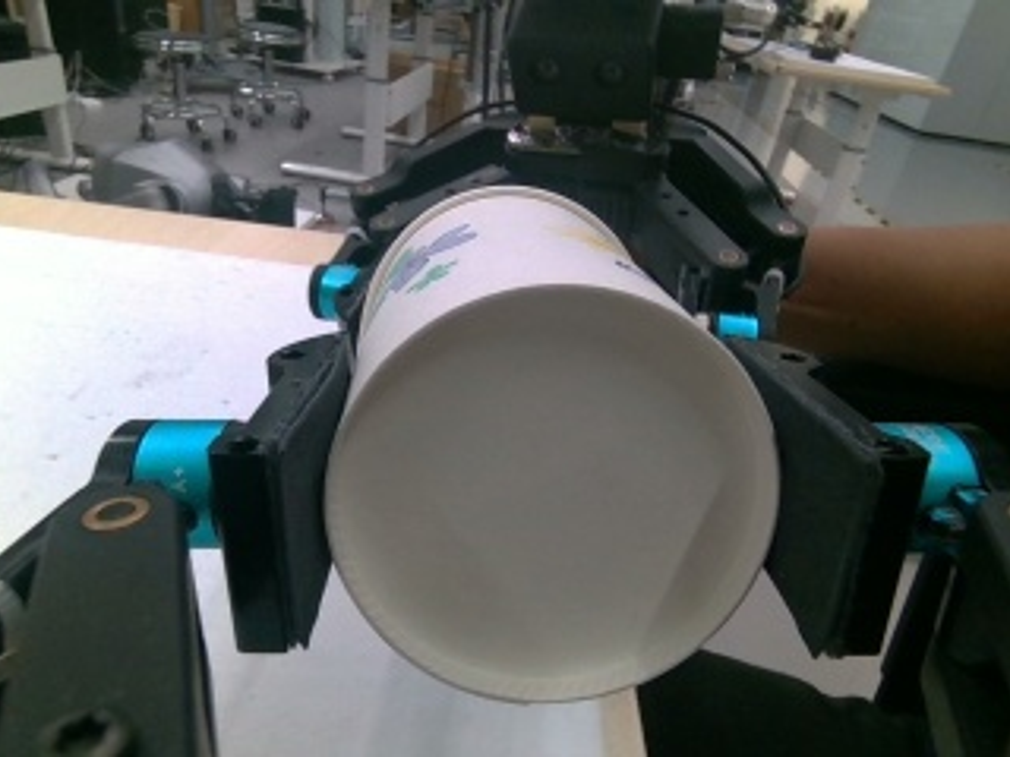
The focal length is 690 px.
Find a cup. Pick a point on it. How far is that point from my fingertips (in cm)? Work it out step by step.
Where the fingertips would meet: pixel (532, 423), depth ~ 11.4 cm
Cup: pixel (547, 474), depth ~ 8.2 cm
Forward = object depth - fingertip depth = 8.2 - 11.4 = -3.2 cm
Right of the fingertips ~ -0.1 cm
Down from the fingertips ~ 0.4 cm
Straight-line distance = sqrt(forward**2 + right**2 + down**2) = sqrt((-3.2)**2 + (-0.1)**2 + 0.4**2) = 3.2 cm
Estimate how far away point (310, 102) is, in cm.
385.9
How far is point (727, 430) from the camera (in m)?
0.08
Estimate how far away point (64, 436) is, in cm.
29.6
